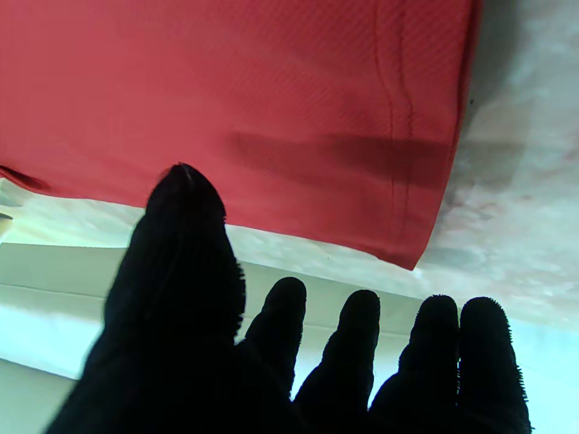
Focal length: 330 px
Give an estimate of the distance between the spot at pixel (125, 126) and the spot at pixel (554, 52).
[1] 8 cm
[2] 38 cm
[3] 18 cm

3

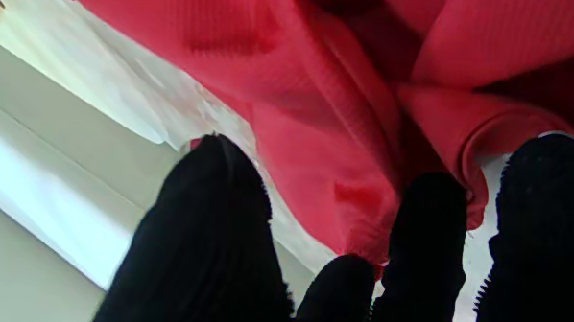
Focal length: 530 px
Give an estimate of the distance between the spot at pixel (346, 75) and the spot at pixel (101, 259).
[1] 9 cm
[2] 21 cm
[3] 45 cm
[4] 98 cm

3

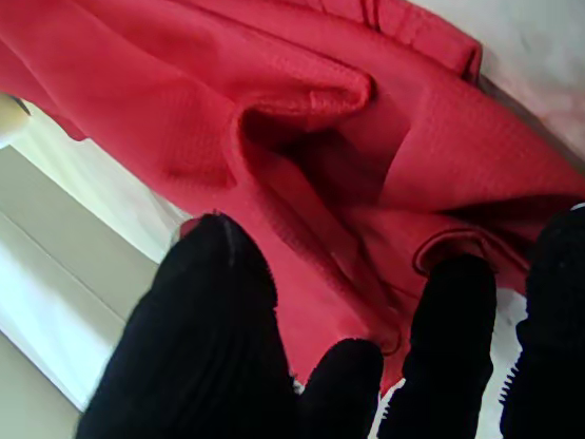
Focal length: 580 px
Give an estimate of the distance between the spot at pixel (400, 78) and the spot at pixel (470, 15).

2 cm.

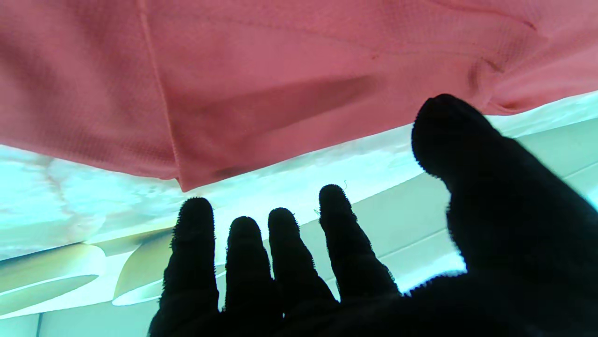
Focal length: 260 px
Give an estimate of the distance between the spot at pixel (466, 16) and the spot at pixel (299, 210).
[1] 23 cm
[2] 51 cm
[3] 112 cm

1

